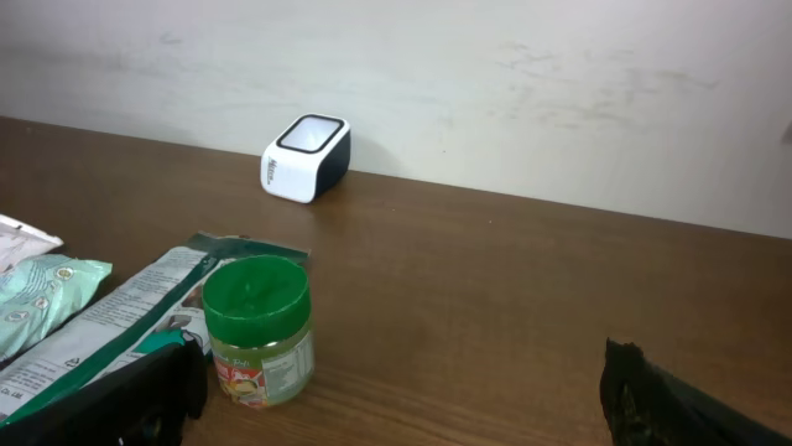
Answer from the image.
Question: To help someone find the pale green pouch, should I tell them to look left of the green-lidded jar in the image?
Answer: Yes

Question: In the camera view, which side of the green-lidded jar, left or right, faces away from the gripper?
Answer: Left

Question: One statement says the pale green pouch is right of the image centre; another says it is left. Which should be rejected, the first or the second?
Answer: The first

